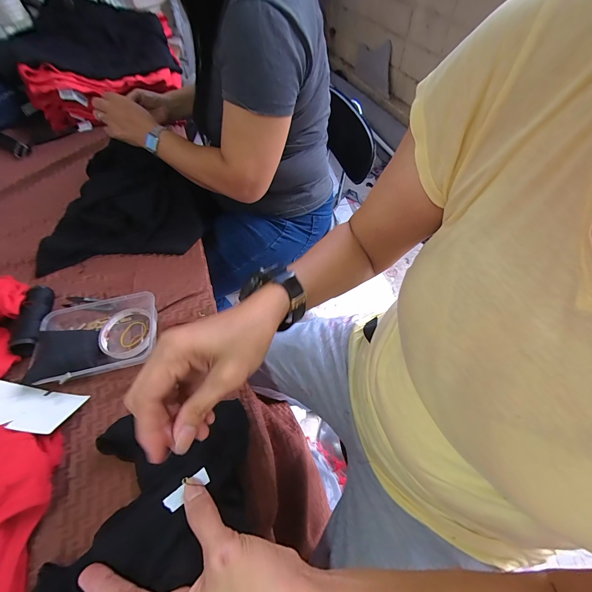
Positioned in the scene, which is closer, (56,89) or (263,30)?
(263,30)

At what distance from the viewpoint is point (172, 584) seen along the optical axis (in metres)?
0.204

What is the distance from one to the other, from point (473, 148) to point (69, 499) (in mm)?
561

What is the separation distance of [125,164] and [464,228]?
640 mm

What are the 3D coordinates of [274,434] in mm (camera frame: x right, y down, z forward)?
(-56, 352, 724)

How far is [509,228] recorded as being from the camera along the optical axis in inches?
7.71

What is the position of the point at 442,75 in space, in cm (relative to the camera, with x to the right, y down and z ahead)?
(10.9, -16.4, 21.2)

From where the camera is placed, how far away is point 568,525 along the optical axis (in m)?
0.187

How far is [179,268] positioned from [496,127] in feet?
1.650

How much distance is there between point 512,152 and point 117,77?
1037 mm

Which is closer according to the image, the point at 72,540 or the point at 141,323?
the point at 72,540

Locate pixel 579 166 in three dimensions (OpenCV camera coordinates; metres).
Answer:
(0.157, -0.072, 0.158)

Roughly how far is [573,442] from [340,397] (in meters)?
0.345

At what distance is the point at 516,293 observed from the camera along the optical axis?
198 mm

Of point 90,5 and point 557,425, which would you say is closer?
point 557,425

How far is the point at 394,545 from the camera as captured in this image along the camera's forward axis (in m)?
0.385

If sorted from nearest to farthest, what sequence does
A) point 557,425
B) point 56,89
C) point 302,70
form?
point 557,425 → point 302,70 → point 56,89

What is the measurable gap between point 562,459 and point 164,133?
695mm

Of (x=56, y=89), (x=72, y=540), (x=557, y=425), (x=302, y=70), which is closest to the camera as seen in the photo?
(x=557, y=425)

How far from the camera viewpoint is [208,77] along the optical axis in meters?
0.522

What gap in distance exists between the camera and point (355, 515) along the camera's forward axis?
0.426 metres

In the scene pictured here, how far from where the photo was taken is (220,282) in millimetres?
726

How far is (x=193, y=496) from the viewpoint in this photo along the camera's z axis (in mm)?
228
